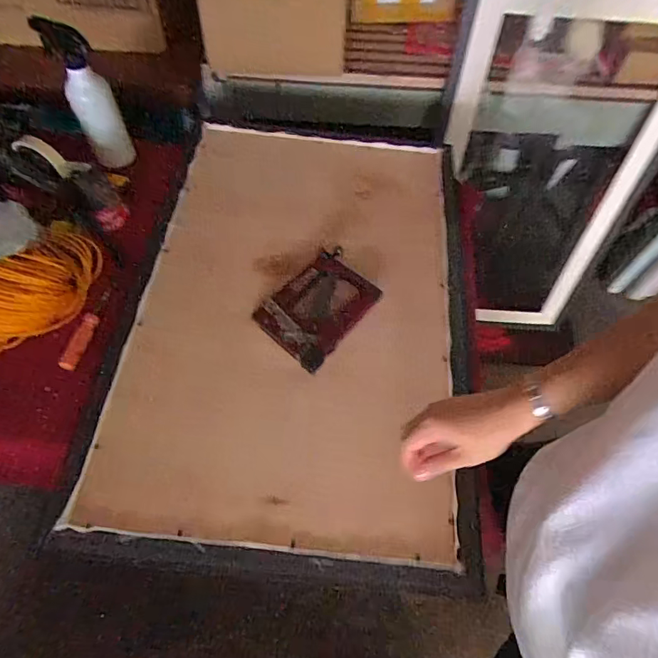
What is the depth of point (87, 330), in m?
0.674
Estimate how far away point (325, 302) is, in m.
0.674
